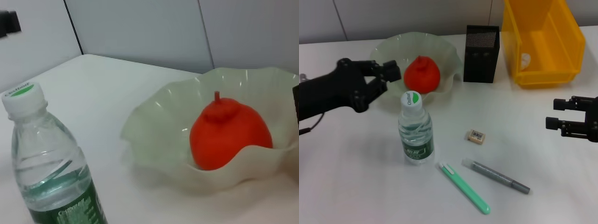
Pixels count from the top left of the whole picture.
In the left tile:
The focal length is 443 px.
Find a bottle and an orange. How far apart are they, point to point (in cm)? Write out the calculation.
Bottle: pixel (61, 188), depth: about 36.0 cm
Orange: pixel (230, 131), depth: about 45.4 cm
Gap in the image plane: about 16.2 cm
Depth gap = 45.4 - 36.0 = 9.4 cm
Straight-line distance = sqrt(gap in the image plane^2 + depth gap^2) = sqrt(16.2^2 + 9.4^2) = 18.7 cm
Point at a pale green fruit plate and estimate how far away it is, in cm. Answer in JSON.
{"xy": [157, 128], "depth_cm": 54.7}
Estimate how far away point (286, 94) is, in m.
0.52
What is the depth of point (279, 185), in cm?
43.7
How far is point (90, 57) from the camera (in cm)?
101.5
